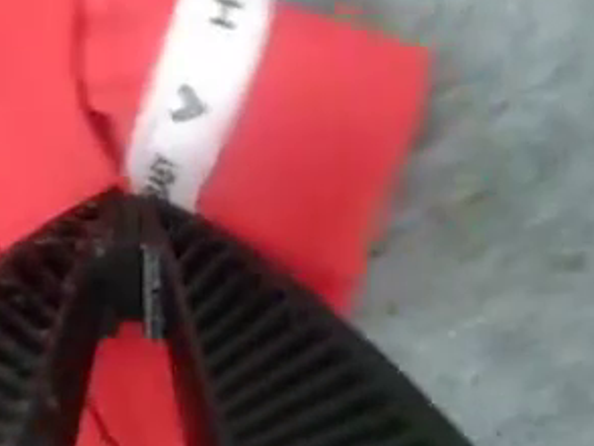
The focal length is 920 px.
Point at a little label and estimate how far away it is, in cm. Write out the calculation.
Pixel: (199, 84)
Edges: (155, 71), (241, 99)
Span in the image = √((241 − 155)² + (99 − 71)²) = 90 px
Actual span ≈ 1.2 cm
Distance from the camera = focal length × actual span / span in the image = 920 × 1.2 / 90 = 12.3 cm
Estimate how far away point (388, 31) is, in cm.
11.4
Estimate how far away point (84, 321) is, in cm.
10.9
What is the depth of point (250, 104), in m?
0.117
